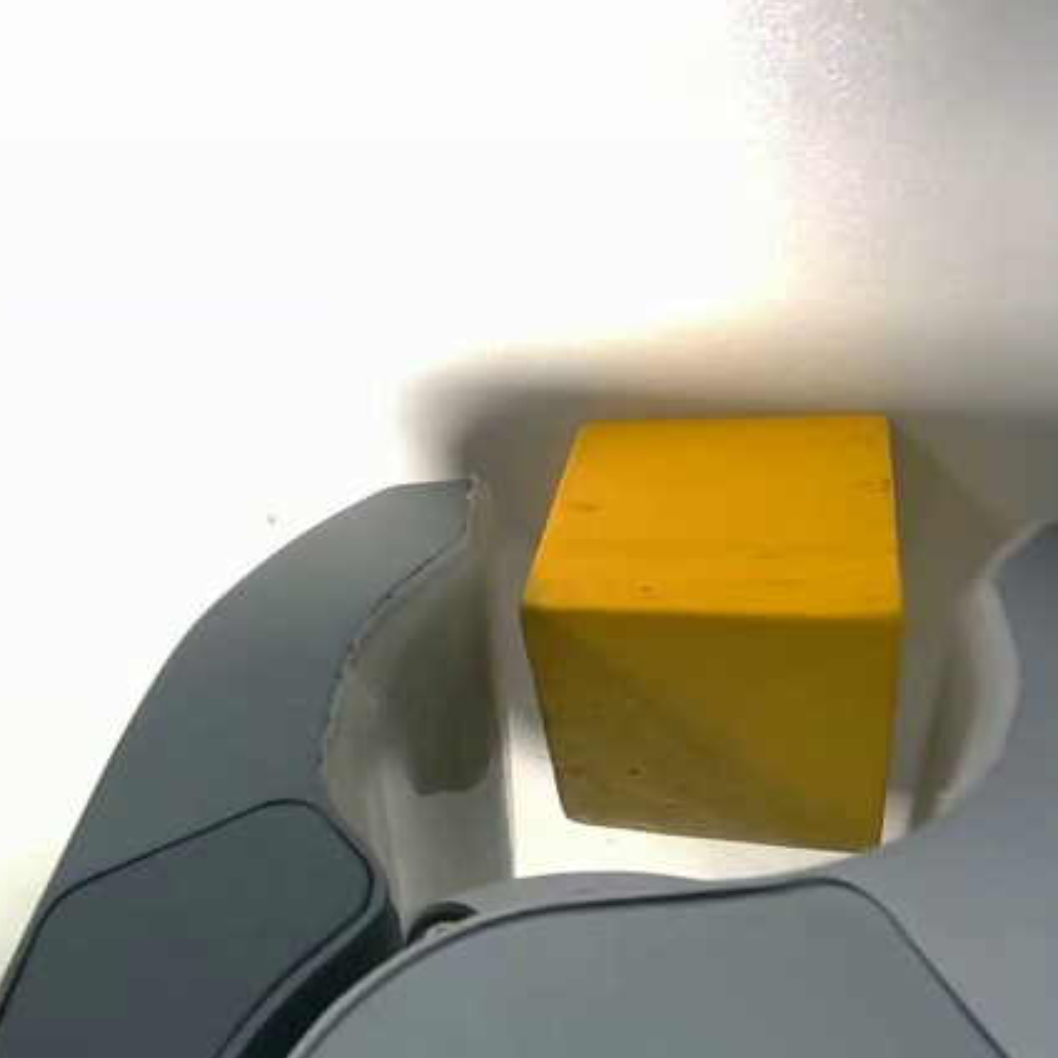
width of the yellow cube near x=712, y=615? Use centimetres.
roughly 3.9 cm
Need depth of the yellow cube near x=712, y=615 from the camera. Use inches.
roughly 3.9 in
